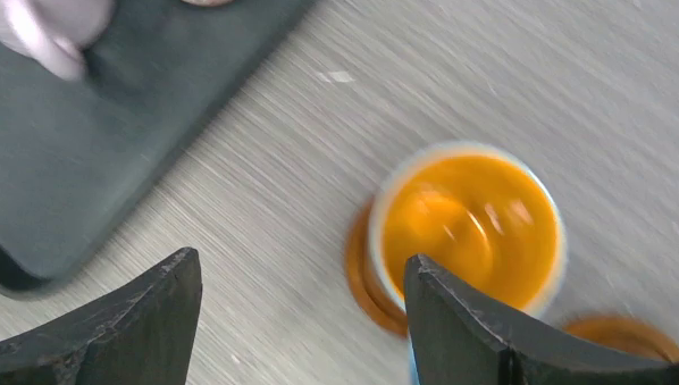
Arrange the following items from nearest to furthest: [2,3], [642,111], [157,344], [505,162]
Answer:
1. [157,344]
2. [505,162]
3. [2,3]
4. [642,111]

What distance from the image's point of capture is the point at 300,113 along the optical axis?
1.191 ft

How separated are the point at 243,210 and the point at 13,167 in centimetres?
18.5

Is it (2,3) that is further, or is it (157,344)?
(2,3)

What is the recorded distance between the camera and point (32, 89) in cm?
37.2

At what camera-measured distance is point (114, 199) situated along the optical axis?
355 millimetres

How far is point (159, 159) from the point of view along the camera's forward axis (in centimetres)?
35.8

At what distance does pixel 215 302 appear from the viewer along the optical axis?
0.341m

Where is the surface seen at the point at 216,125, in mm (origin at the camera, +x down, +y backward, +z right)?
(-50, -363, -92)

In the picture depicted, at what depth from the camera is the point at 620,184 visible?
0.348 m

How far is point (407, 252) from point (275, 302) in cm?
9.8

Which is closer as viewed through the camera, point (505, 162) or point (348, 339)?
point (505, 162)

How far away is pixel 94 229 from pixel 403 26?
0.275m

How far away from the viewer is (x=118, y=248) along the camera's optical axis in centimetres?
35.0

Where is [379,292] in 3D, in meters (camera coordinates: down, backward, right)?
(0.067, -0.328, 0.026)

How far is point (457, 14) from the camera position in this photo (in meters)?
0.373

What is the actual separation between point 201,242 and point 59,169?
126mm

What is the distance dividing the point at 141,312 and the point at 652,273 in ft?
1.142

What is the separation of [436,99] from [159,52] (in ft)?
0.700

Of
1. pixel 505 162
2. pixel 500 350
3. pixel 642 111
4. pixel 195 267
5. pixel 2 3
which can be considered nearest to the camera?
pixel 500 350

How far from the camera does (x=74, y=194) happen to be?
0.357 meters

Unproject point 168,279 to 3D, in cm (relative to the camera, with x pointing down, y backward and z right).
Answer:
(2.1, -11.5, -4.1)

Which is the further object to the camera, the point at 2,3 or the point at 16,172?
the point at 16,172
